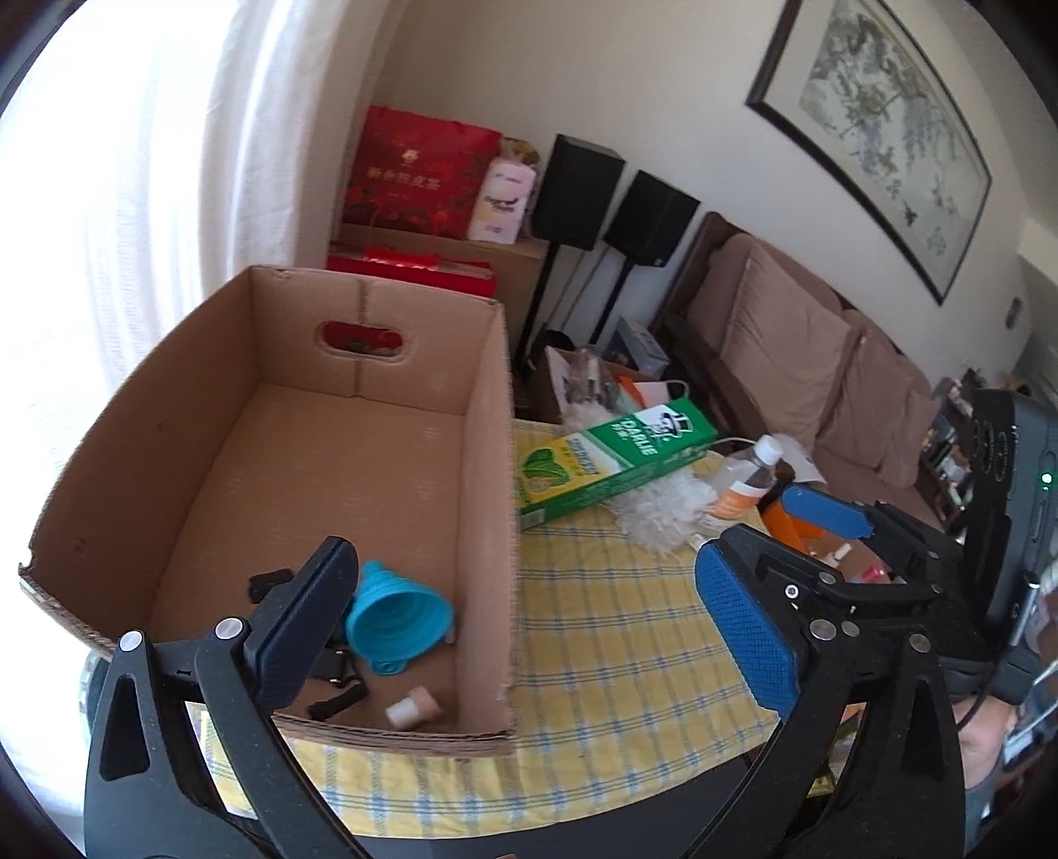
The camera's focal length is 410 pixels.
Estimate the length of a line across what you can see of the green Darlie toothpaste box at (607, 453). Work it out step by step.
Real size: about 6.7 cm
Edge pixels: (597, 426), (623, 491)
Size in the image = sqrt((623 - 597)^2 + (491 - 426)^2) = 70 px
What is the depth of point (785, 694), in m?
0.05
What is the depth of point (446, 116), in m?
0.76
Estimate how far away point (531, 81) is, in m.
0.72
